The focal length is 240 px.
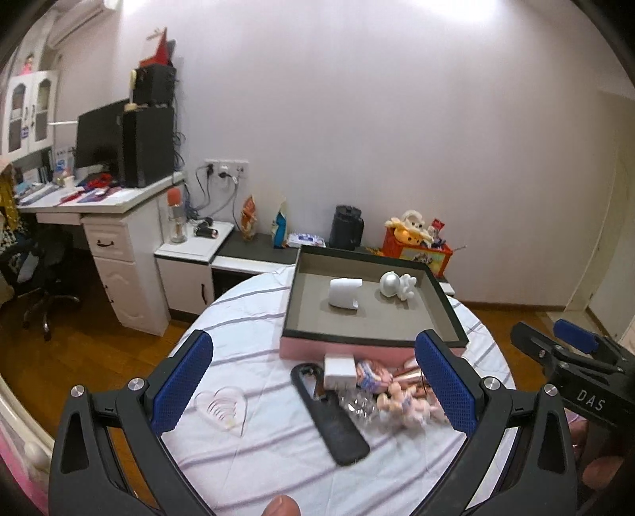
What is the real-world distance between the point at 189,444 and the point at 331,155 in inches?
47.35

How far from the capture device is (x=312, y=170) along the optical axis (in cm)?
116.4

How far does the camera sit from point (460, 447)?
200 millimetres

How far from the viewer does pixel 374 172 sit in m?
1.155

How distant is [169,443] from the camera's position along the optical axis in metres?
0.184

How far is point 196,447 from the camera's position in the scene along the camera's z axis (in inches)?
7.34

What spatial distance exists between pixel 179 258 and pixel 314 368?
2.983 feet

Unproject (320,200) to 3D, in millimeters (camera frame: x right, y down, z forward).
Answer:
(45, -315, 1239)

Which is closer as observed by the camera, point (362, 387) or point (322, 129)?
point (362, 387)

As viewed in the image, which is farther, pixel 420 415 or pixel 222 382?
pixel 222 382

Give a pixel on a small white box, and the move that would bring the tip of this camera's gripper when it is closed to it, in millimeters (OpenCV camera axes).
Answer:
(338, 366), offset (33, 96, 152)

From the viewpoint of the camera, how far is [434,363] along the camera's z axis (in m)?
0.085

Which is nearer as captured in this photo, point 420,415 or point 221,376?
point 420,415

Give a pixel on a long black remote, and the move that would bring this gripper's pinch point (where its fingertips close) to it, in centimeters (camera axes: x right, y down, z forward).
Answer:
[331,415], offset (2.3, 14.6, 11.5)

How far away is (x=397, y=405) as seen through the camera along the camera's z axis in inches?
8.75

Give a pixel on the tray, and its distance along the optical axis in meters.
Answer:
(449, 312), 0.372 meters

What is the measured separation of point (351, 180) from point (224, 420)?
1.165 metres

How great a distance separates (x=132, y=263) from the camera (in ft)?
2.714

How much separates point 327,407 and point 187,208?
50.91 inches

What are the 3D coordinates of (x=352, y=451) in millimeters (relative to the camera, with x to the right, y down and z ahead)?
(45, 209, 207)
